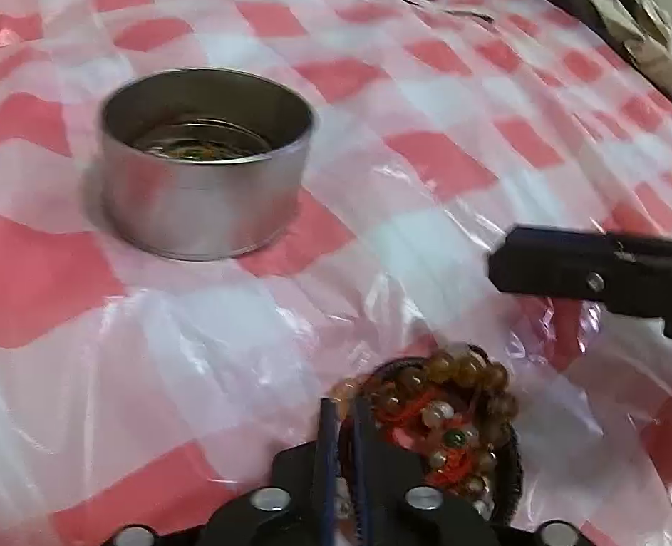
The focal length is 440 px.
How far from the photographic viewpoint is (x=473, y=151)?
0.269 meters

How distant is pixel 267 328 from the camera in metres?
0.162

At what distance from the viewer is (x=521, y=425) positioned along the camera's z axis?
0.539 ft

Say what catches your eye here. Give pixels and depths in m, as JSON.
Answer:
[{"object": "round metal tin", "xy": [207, 170], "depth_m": 0.151}]

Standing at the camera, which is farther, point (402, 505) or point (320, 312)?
point (320, 312)

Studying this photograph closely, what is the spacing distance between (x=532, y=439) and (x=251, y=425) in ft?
0.377

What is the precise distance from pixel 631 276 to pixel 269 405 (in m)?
0.126

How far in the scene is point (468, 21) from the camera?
465 millimetres

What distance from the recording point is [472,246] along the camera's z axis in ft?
0.727

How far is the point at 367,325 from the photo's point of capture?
17.7cm

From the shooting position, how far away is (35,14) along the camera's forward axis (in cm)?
29.1

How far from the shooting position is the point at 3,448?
0.096 meters

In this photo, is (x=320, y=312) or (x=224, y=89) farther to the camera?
(x=224, y=89)

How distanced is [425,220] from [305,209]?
0.061m

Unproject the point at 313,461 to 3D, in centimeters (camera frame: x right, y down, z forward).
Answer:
(-0.5, 4.1, 9.1)

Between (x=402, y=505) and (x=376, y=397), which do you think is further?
(x=376, y=397)

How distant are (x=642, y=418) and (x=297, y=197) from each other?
0.206 metres

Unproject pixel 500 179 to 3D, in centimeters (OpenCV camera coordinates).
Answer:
(10.3, -6.0, 25.9)
